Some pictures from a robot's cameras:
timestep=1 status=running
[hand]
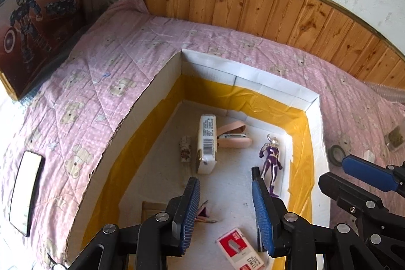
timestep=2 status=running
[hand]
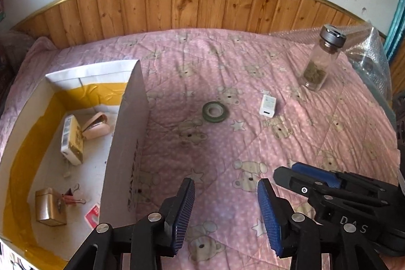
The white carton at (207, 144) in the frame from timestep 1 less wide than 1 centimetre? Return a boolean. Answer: false
